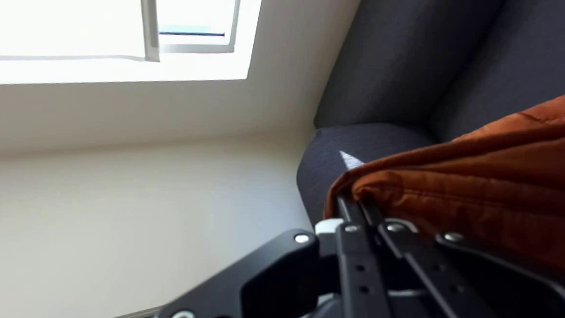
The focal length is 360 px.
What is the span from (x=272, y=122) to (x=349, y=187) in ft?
3.900

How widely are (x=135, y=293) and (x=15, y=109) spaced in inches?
23.90

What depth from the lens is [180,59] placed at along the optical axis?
1127mm

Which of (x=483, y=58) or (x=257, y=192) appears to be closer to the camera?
(x=483, y=58)

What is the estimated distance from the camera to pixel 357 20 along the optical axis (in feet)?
3.408

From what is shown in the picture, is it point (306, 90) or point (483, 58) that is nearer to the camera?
point (483, 58)

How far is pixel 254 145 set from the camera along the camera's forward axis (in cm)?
132.5

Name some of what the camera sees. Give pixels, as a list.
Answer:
- towel [502,192]

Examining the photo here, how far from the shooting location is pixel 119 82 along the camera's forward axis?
1030 millimetres

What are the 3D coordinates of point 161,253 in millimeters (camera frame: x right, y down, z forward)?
(-341, 266, 1004)

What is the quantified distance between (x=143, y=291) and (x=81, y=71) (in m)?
0.628

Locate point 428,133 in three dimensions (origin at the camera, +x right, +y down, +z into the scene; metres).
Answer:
(0.429, -0.076, 1.039)

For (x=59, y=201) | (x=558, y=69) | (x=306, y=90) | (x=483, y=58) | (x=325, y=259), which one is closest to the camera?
(x=325, y=259)

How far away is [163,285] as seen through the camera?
945 mm

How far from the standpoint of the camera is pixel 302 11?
102.1cm

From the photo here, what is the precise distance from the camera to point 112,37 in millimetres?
1030

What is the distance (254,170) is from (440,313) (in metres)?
1.183

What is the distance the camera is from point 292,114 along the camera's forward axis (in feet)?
4.374
